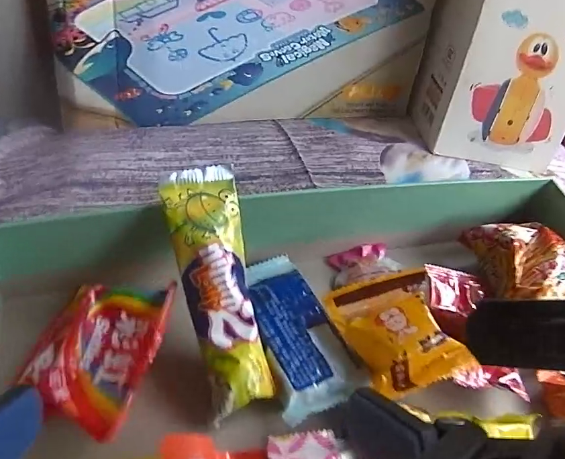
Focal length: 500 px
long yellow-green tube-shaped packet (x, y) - (x=217, y=302)
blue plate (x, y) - Not found
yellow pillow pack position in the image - (x=398, y=339)
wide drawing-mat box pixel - (x=234, y=1)
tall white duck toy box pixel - (x=529, y=41)
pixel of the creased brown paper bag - Creased brown paper bag not found
